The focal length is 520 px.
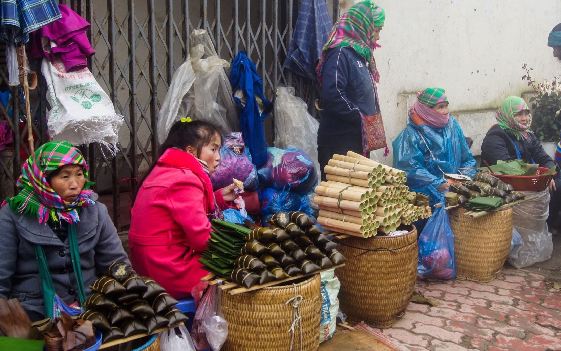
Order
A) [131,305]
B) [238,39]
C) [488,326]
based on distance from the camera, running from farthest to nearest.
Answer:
[238,39]
[488,326]
[131,305]

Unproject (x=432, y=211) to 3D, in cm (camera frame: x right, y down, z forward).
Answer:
(138, 33, 473)

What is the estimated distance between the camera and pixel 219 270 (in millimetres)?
2750

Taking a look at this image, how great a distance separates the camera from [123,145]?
24.3 ft

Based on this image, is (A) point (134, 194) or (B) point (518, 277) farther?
(B) point (518, 277)

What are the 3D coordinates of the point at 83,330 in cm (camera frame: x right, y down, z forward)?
(-78, 61, 206)

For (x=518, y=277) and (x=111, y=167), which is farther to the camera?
(x=518, y=277)

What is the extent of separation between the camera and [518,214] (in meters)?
5.14

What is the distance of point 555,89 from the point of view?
25.9ft

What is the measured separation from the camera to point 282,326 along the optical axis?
9.00 feet

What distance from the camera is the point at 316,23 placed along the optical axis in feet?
16.0

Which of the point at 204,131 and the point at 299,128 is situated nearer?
the point at 204,131

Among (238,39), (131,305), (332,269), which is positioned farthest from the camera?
(238,39)

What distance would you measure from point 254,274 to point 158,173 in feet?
2.73

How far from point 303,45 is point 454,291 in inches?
101

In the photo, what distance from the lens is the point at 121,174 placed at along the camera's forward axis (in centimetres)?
741

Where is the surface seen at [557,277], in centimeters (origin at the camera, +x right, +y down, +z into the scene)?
(257, 95, 484)

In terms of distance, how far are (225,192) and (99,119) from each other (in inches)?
38.5

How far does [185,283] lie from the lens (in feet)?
9.55

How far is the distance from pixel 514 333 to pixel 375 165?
5.09ft

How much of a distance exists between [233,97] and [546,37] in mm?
6860

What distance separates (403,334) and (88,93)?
2.69m

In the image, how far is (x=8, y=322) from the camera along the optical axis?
2.11 m
